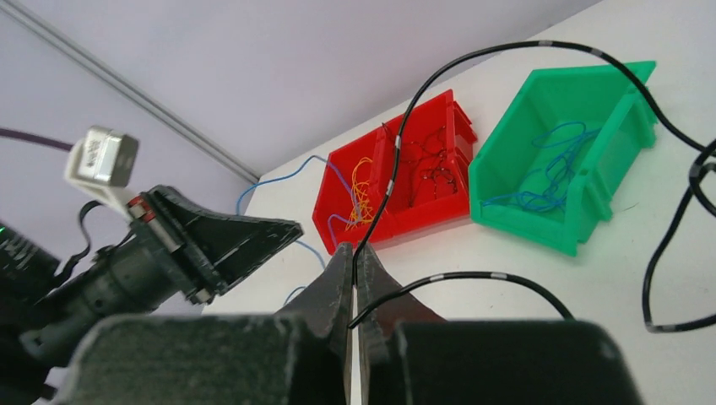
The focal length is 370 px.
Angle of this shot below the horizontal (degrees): 33
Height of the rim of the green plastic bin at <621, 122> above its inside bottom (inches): 3.0
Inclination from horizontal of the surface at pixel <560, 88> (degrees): 88
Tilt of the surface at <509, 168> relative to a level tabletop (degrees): 88
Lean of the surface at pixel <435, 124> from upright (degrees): 11
